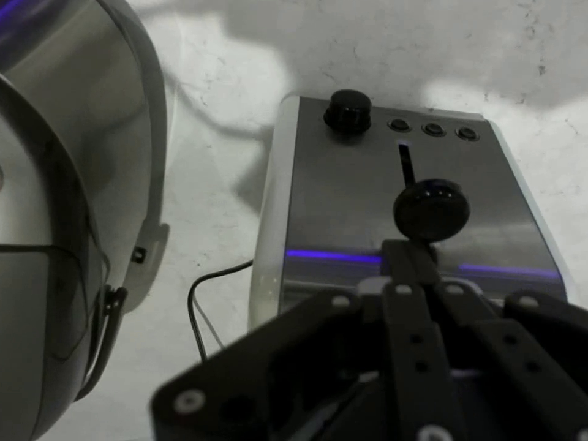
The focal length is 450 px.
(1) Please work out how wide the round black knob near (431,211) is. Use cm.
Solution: Approximately 3.2 centimeters.
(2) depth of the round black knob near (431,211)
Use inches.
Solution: That's 7.5 inches.
